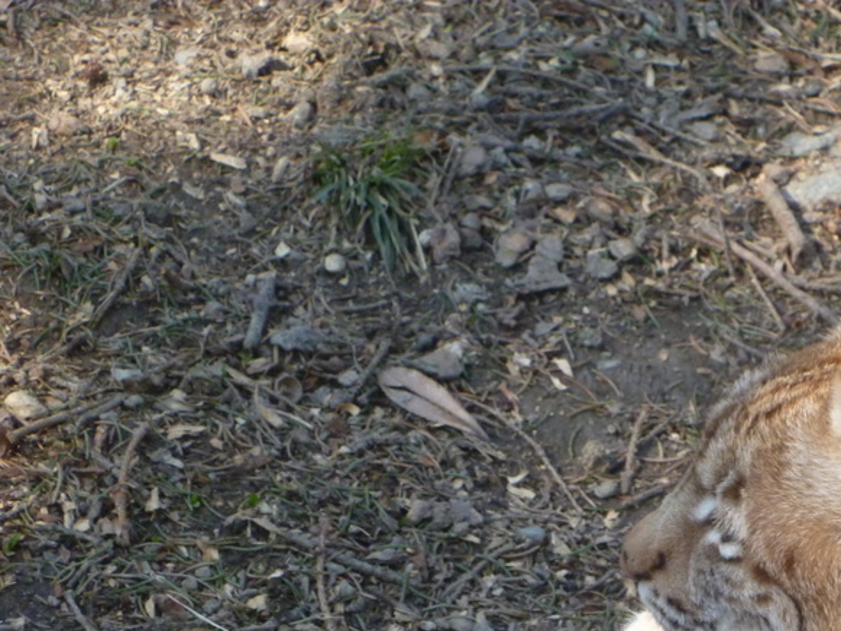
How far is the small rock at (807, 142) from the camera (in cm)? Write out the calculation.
Opposite edges: (780, 143), (836, 141)
Actual size ≈ 3.3 cm
Size in the image = √((836 − 780)² + (143 − 141)²) = 56 px
Focal length ≈ 5970 px
Depth = focal length × actual size ÷ size in the image = 5970 × 3.3 ÷ 56 = 351.8 cm
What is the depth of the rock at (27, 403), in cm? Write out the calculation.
Opposite edges: (8, 393), (39, 418)
Actual size ≈ 2.5 cm
Size in the image = √((39 − 8)² + (418 − 393)²) = 40 px
Depth = focal length × actual size ÷ size in the image = 5970 × 2.5 ÷ 40 = 373.1 cm
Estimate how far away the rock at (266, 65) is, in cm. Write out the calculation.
Opposite edges: (240, 72), (285, 62)
Actual size ≈ 2.8 cm
Size in the image = √((285 − 240)² + (72 − 62)²) = 46 px
Depth = focal length × actual size ÷ size in the image = 5970 × 2.8 ÷ 46 = 363.4 cm
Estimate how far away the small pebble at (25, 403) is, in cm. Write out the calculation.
Opposite edges: (8, 393), (40, 417)
Actual size ≈ 2.6 cm
Size in the image = √((40 − 8)² + (417 − 393)²) = 40 px
Depth = focal length × actual size ÷ size in the image = 5970 × 2.6 ÷ 40 = 388.1 cm
